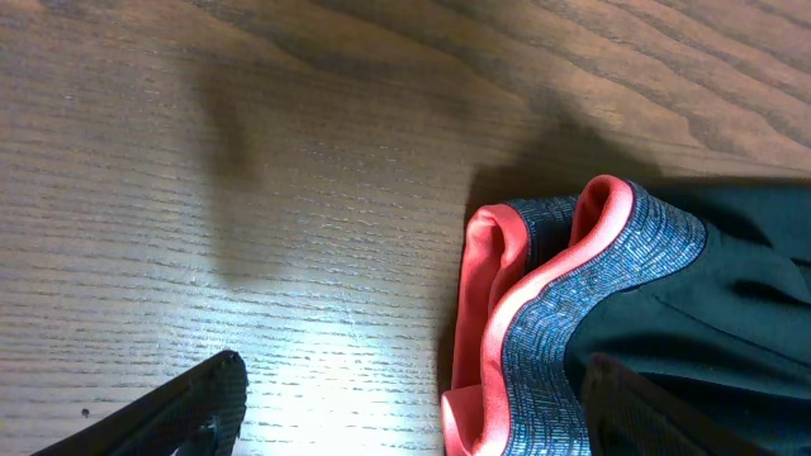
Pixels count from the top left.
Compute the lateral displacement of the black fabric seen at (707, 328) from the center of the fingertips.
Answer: 14.2 cm right
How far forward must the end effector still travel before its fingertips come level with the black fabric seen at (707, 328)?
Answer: 8.2 cm
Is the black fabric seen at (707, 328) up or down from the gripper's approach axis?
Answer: down
